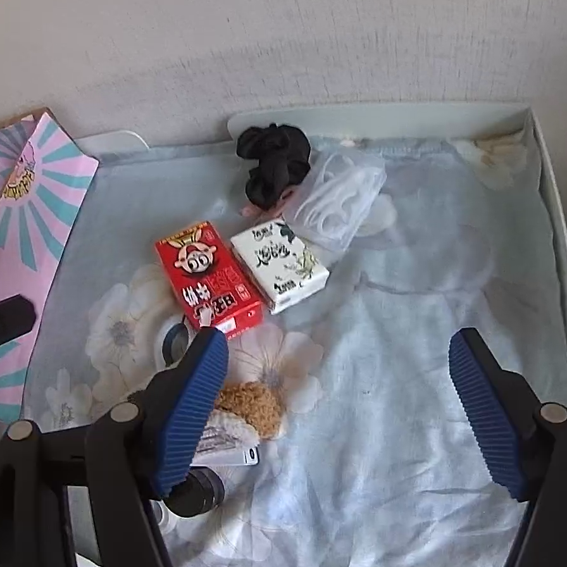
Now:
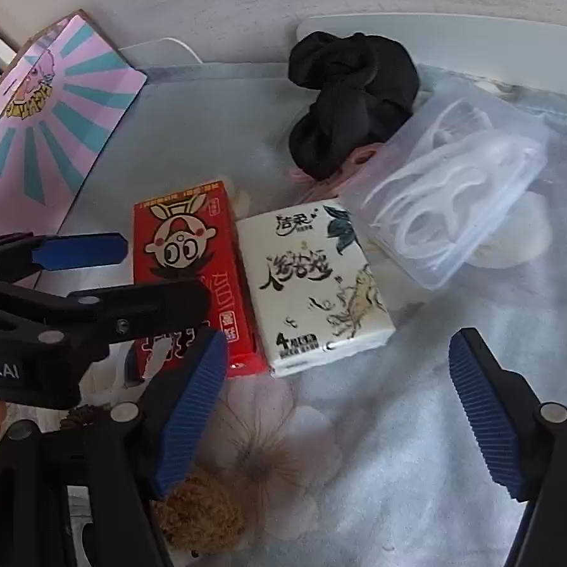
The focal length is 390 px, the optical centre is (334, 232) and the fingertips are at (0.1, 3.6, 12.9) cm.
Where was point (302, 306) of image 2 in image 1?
[281, 270]
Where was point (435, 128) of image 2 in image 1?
[323, 171]
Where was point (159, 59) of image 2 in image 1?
[111, 147]
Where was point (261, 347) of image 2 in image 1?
[266, 294]
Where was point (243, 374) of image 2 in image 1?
[250, 325]
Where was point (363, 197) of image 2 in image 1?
[293, 214]
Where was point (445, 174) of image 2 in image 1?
[335, 194]
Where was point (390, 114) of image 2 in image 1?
[297, 168]
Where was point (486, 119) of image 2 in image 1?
[350, 162]
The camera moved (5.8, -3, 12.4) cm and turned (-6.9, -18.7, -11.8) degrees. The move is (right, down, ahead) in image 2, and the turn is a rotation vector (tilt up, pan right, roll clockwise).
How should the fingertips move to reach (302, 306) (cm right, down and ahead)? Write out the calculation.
In image 1: (281, 270)
Lens distortion: small
Corrected for the turn = (281, 270) rotated by (6.9, 18.7, 11.8) degrees = (407, 224)
Disparity in x = 407 - 302 = 105 px
Pixels from centre = 407 - 334 = 73 px
Depth = (focal length * move right - pixels from centre * move ahead) / disparity = (390 * 5.8 - 73 * 12.4) / 105 = (2262 - 905.2) / 105 = 1356.8 / 105 = 12.9 cm
Right of the camera = (x - centre x) * depth / focal length = (302 - 334) * 12.9 / 390 = -1.1 cm
Down from the camera = (y - centre y) * depth / focal length = (306 - 232) * 12.9 / 390 = 2.4 cm
From the fingertips = (right, down, depth) - fingertips = (-1.1, 2.4, 12.9) - (0.1, 3.6, 12.9) = (-1.2, -1.2, 0.0) cm
Is that point where the fingertips would close? maybe
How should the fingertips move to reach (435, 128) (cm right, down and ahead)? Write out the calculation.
In image 1: (323, 171)
Lens distortion: too large to triangulate
Depth by eye: about 15.9 cm
Right of the camera: about 4.4 cm
Down from the camera: about -4.4 cm
From the fingertips = (right, down, depth) - fingertips = (4.4, -4.4, 15.9) - (0.1, 3.6, 12.9) = (4.3, -8.0, 3.0) cm
Is that point where the fingertips would close? no
